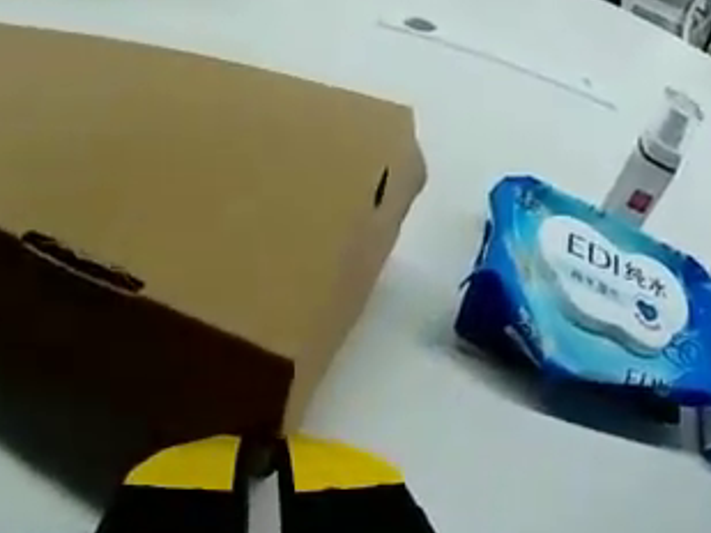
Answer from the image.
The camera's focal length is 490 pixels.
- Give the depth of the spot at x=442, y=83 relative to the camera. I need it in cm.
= 42.8
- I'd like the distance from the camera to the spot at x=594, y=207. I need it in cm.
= 28.0
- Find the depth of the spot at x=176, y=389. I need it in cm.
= 12.5
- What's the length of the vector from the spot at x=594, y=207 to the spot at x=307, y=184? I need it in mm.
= 214
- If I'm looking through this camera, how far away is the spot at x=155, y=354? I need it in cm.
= 11.7
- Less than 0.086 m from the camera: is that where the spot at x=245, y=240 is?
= Nope.
